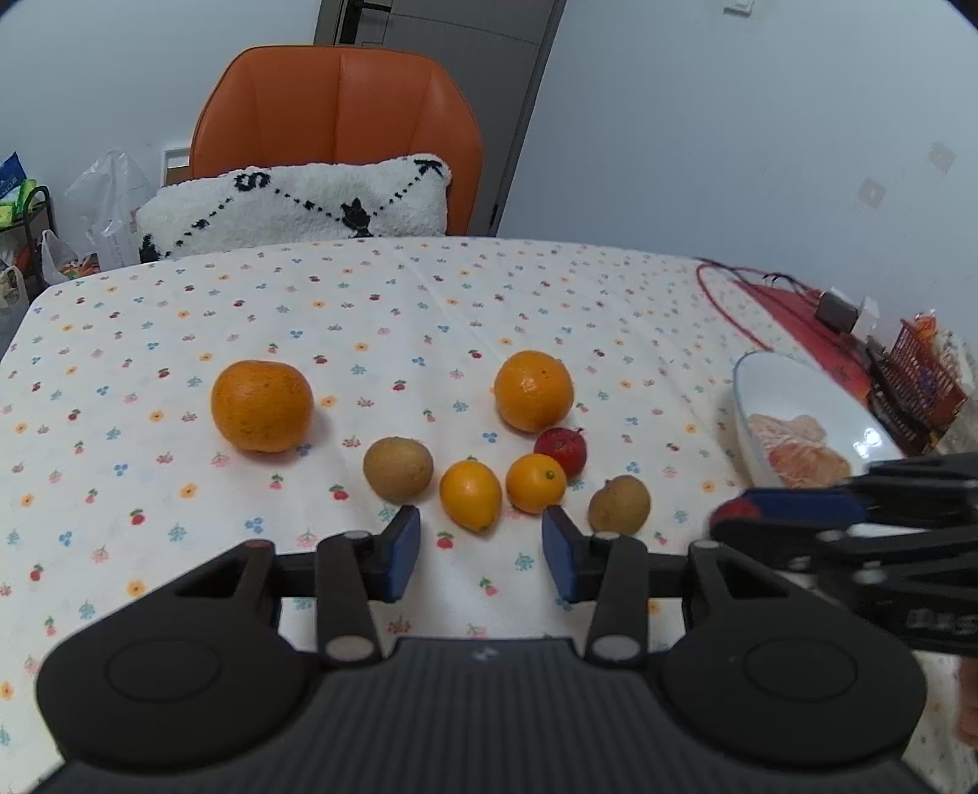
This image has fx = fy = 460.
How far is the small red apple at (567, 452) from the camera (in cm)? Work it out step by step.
Physical size ≈ 2.5 cm
Endpoints: (543, 433), (585, 467)
Size in the image = √((585 − 543)² + (467 − 433)²) = 54 px
Distance = focal length × physical size / size in the image = 460 × 2.5 / 54 = 21.3 cm
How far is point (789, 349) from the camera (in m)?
0.41
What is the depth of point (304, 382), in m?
0.18
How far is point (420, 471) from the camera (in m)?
0.17
